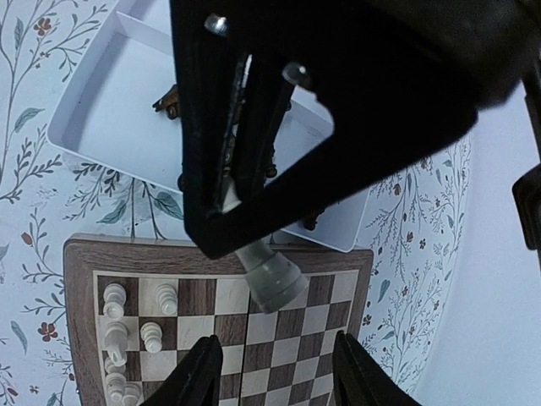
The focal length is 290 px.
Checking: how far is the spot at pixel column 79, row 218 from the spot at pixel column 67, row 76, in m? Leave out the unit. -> 0.109
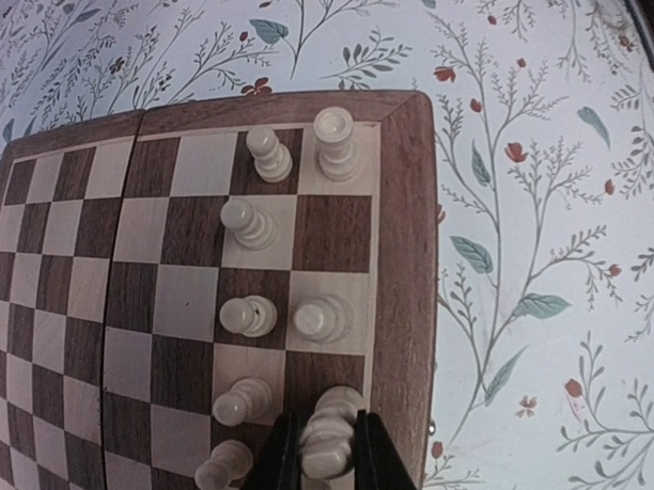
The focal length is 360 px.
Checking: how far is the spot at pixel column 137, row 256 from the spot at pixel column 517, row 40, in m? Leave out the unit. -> 0.239
